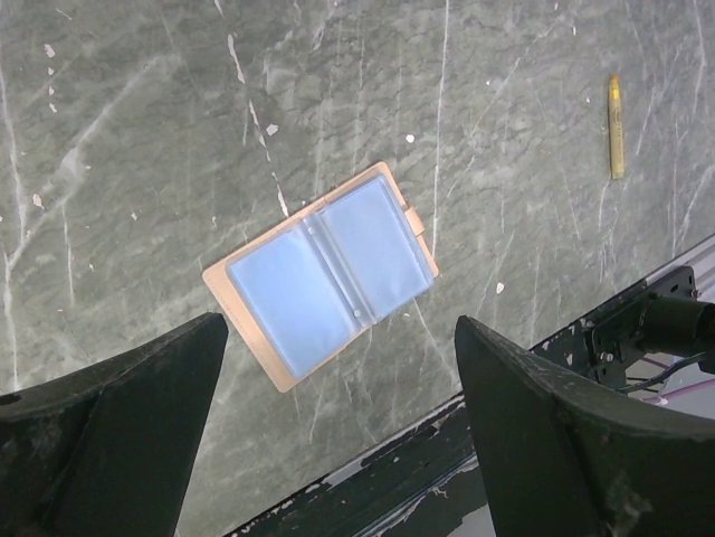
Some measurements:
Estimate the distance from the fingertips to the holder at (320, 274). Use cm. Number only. 16.6
